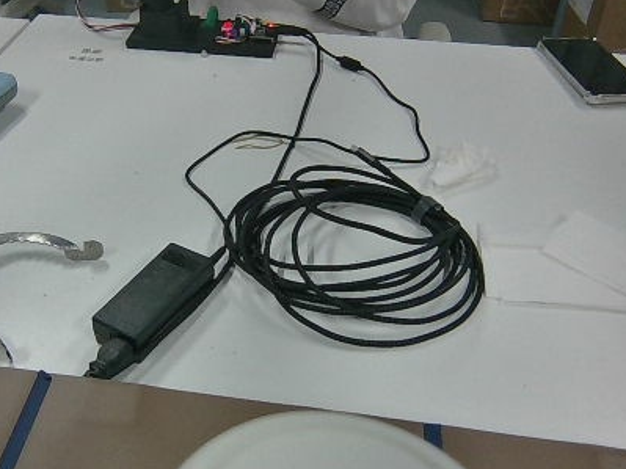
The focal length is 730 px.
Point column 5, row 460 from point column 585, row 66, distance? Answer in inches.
Around 32.5 inches.
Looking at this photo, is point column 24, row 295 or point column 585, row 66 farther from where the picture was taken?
Point column 585, row 66.
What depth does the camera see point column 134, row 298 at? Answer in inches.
Around 22.4 inches.
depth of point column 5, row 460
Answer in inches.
Around 15.7 inches.
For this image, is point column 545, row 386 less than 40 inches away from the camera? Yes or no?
Yes.
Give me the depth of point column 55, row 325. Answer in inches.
Around 22.8 inches.
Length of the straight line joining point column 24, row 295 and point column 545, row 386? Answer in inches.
Around 16.7 inches.
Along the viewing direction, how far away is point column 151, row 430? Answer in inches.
Around 16.6 inches.
